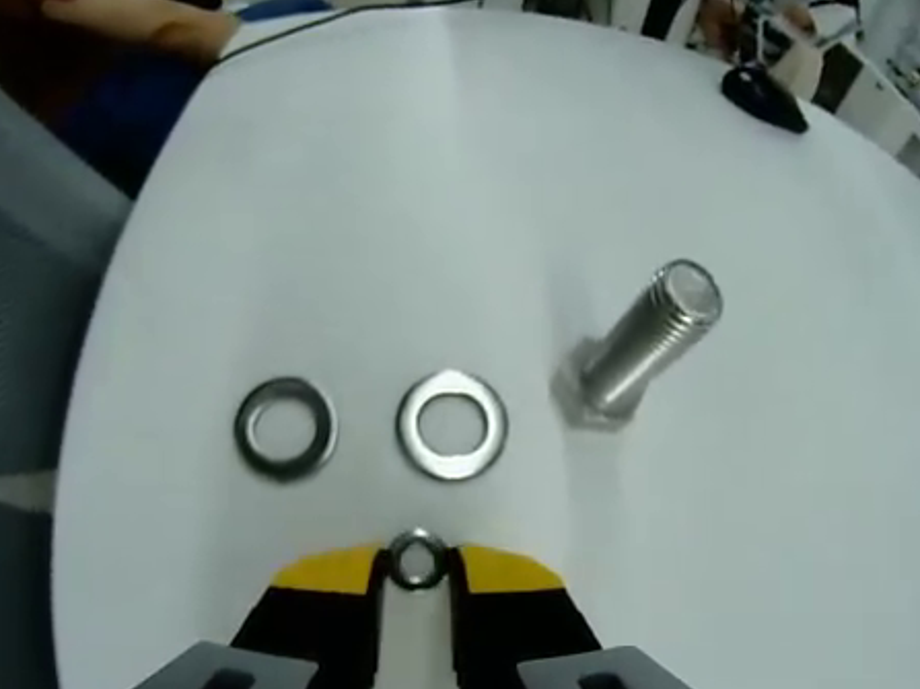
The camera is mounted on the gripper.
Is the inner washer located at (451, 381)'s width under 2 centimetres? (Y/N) N
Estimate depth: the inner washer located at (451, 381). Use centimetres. 14.5 centimetres
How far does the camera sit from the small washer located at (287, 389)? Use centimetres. 14.5 centimetres
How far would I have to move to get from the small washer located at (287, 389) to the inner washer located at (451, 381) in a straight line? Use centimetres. 5.6 centimetres
